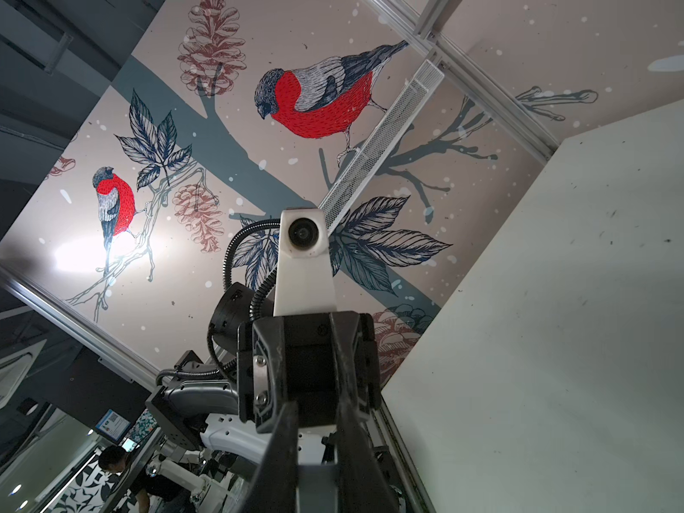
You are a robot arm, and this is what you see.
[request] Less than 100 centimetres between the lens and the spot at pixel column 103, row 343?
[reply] yes
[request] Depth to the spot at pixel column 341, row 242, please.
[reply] The camera is 74.2 centimetres from the spot at pixel column 341, row 242.
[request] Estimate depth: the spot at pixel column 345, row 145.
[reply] Maybe 72.0 centimetres.
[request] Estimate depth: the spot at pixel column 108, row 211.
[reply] It's roughly 65.5 centimetres from the lens.
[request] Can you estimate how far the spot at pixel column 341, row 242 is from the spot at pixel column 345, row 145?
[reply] Approximately 22.9 centimetres.
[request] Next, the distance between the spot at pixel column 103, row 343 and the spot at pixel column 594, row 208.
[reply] My estimate is 104.7 centimetres.
